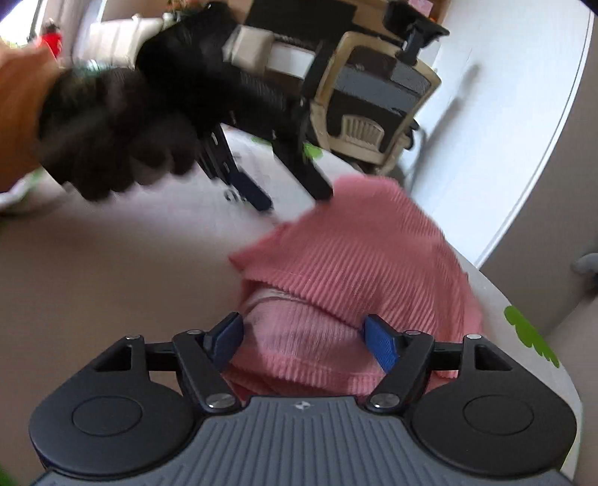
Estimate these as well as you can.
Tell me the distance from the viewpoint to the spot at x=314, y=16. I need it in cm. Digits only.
137.8

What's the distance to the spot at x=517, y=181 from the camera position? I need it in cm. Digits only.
52.0

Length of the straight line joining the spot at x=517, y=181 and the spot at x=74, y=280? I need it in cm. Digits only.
81.0

